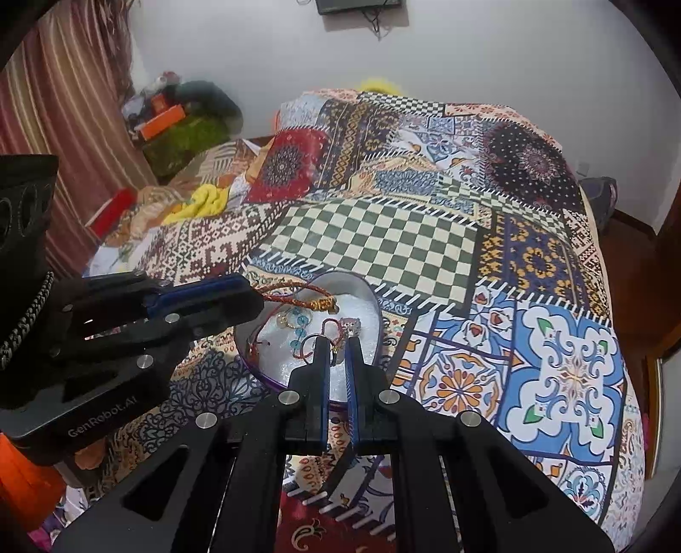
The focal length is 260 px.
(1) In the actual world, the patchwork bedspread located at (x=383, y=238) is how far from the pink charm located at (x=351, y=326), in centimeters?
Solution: 11.3 cm.
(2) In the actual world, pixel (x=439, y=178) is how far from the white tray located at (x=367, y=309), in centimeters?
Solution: 29.3 cm.
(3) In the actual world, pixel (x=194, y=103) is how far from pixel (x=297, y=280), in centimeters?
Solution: 160.7 cm.
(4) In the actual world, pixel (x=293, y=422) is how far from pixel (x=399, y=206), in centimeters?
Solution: 24.4 cm.
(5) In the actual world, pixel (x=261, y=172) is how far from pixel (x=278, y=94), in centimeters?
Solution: 108.3 cm.
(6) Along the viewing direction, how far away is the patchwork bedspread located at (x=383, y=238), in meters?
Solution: 0.248 m.
